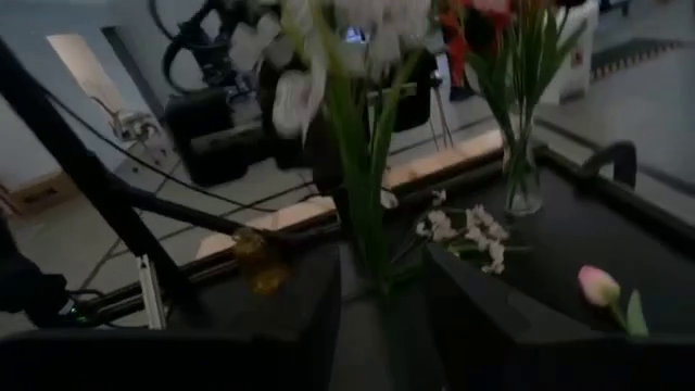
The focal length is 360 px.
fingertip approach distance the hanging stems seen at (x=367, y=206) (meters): 0.09
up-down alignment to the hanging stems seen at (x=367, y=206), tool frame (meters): 0.02 down
